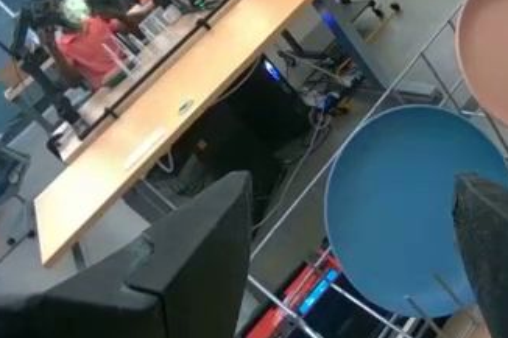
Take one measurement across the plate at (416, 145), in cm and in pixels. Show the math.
Real span ≈ 19.4 cm
Edge pixels: (378, 304), (445, 110)
Span in the image = √((445 − 378)² + (304 − 110)²) = 205 px
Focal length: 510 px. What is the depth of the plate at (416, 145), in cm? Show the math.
Distance = focal length × real span ÷ span in the image = 510 × 19.4 ÷ 205 = 48.3 cm
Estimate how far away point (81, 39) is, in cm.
266.7
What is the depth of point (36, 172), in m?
4.118
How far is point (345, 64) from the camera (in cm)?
293.9
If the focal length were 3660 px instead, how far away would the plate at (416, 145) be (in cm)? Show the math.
Distance = focal length × real span ÷ span in the image = 3660 × 19.4 ÷ 205 = 346.4 cm
